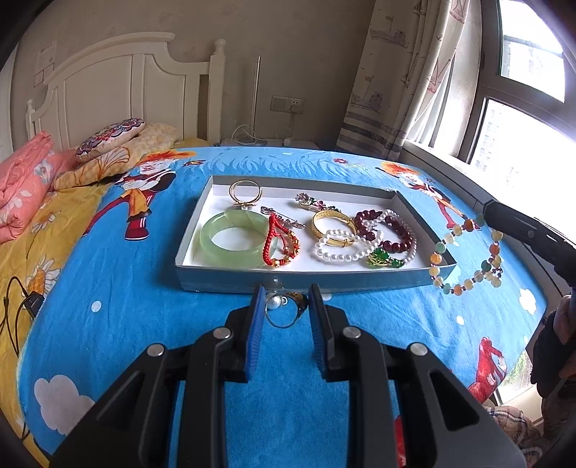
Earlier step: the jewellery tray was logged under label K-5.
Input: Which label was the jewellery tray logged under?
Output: The jewellery tray was logged under label K-5.
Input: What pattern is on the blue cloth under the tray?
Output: Cartoon figures and white clouds
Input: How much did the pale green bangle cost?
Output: I can't tell the bangle's price from the photo.
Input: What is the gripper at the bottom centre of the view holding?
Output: A thin silver-coloured ring-shaped piece
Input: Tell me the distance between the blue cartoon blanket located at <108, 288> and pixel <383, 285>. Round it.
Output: approx. 27 cm
